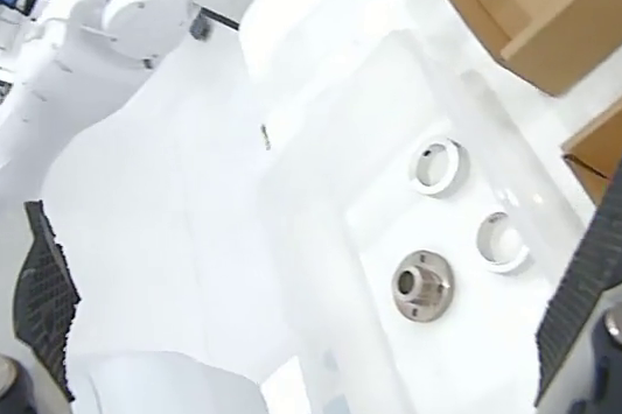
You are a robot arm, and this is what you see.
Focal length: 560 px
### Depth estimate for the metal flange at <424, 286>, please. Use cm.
42.6 cm

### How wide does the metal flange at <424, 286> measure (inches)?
2.0 in

